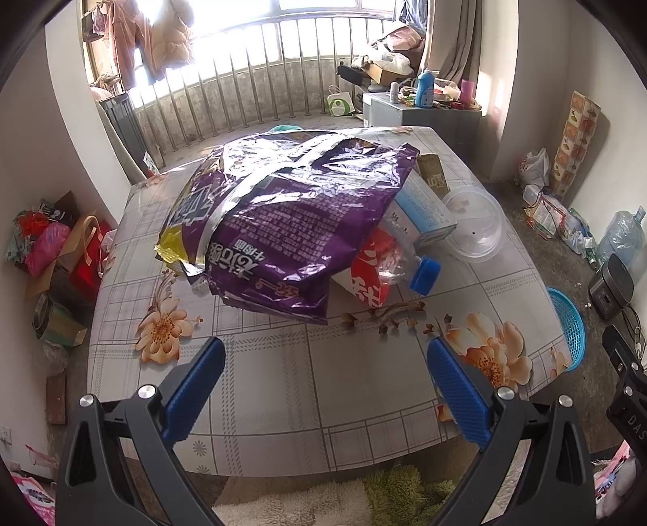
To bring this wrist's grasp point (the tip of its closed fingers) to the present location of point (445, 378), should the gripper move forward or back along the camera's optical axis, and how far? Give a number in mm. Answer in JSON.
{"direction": "back", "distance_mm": 44}

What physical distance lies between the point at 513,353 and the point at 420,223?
0.566 ft

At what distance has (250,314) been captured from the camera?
251 millimetres

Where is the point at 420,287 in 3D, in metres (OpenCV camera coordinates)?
(0.088, 0.013, 0.215)

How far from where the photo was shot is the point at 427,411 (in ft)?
0.577

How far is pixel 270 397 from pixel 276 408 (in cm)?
1.1

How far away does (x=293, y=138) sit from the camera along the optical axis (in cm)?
21.2

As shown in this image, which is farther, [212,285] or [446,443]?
[446,443]

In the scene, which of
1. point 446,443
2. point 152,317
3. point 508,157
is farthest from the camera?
point 508,157

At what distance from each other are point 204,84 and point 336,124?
128.1cm

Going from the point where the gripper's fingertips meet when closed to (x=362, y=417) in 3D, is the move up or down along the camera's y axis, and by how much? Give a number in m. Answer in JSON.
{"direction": "down", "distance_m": 0.084}

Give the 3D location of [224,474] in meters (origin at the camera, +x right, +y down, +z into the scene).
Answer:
(-0.086, 0.175, 0.150)

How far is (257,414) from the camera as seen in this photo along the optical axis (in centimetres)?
18.6

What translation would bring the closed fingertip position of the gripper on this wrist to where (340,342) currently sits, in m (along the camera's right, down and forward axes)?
(0.016, 0.029, 0.094)

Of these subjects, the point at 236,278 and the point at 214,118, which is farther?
the point at 214,118

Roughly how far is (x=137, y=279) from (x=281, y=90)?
2275 mm

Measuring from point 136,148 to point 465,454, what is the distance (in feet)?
6.488

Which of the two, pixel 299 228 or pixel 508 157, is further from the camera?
pixel 508 157

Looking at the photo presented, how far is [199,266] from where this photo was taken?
125mm

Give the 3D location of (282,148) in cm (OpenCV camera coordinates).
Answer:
(-3.6, -10.9, 19.7)

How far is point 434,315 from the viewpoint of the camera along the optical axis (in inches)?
9.14

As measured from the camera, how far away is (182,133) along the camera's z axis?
1862 mm

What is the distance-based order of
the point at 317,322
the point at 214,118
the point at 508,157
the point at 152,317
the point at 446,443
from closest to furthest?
the point at 317,322, the point at 446,443, the point at 152,317, the point at 508,157, the point at 214,118

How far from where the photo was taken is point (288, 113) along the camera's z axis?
2.010 m

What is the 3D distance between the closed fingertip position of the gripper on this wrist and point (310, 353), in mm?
98

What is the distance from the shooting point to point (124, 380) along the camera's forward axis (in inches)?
7.97

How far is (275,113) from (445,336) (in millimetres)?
2439
